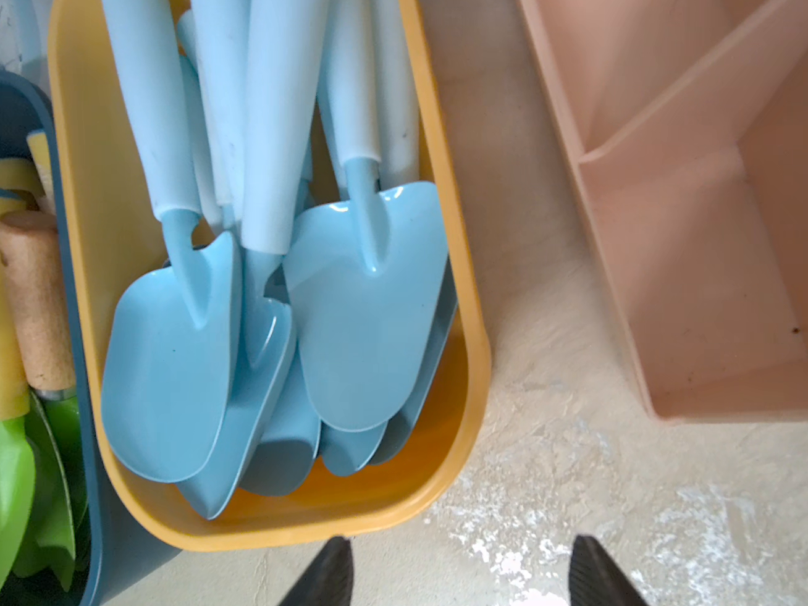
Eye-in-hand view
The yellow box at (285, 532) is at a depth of 0.15 m.
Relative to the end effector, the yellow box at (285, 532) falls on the left.
